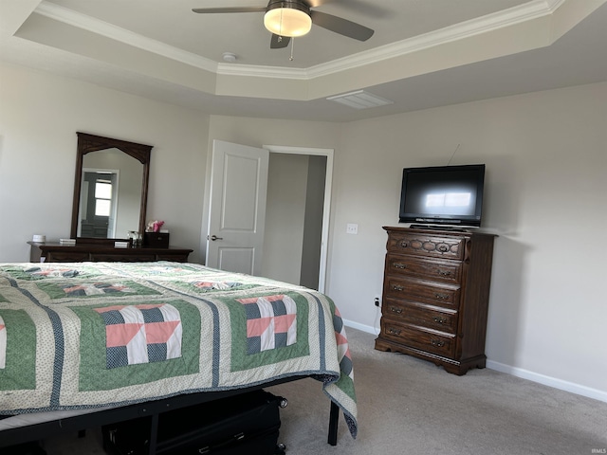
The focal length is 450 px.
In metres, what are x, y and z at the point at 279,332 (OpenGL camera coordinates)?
(-0.11, -0.46, -1.99)

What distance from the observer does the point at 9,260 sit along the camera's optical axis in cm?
394

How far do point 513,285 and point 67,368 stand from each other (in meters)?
3.44

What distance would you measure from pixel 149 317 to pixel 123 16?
2.78m

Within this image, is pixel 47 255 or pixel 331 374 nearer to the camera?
pixel 331 374

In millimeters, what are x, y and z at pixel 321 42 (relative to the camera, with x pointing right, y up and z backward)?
(144, 1520, -3682)

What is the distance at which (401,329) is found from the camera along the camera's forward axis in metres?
4.00

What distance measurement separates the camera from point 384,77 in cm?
380

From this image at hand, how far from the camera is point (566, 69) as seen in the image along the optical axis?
3211 millimetres

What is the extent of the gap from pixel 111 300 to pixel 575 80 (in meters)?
3.54

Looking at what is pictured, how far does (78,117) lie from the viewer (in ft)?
13.9

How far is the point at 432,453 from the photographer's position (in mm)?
2281

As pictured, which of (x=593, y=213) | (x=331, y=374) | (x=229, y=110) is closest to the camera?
(x=331, y=374)

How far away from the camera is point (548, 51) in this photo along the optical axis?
2.95m

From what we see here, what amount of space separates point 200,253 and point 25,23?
269 cm

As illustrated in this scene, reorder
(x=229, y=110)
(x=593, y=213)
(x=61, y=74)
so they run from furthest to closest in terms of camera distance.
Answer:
(x=229, y=110) → (x=61, y=74) → (x=593, y=213)

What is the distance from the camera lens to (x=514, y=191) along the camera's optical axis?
382cm

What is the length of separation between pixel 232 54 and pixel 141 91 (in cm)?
105

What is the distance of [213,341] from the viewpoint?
178cm

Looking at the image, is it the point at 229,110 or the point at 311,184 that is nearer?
the point at 229,110

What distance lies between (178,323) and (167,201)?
3450 millimetres

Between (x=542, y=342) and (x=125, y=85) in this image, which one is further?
(x=125, y=85)

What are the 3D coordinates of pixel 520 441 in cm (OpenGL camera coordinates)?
(121, -119, -250)
